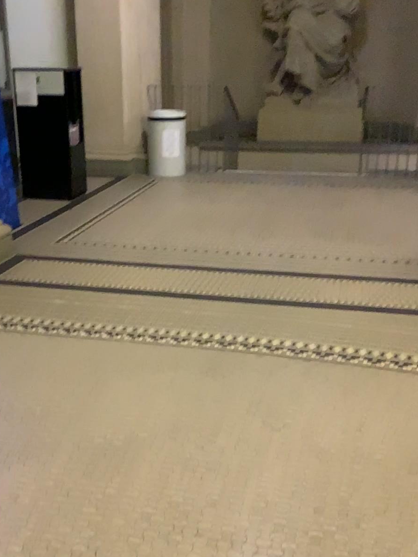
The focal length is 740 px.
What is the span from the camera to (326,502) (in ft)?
8.26

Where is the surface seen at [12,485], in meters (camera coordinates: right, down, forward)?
(-0.69, 0.73, 2.59)

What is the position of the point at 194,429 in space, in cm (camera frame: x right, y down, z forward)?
(-6, 61, 298)

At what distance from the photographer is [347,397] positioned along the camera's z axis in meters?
3.28

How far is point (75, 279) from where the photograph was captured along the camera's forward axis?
4742mm

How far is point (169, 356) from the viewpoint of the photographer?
144 inches

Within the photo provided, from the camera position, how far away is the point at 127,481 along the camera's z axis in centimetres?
262

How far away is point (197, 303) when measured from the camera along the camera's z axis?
14.3 feet

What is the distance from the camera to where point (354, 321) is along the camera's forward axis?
417 centimetres

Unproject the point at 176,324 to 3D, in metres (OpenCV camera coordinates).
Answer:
(-0.18, 0.25, 4.04)

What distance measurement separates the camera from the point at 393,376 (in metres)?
3.51

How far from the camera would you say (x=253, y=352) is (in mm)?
3737
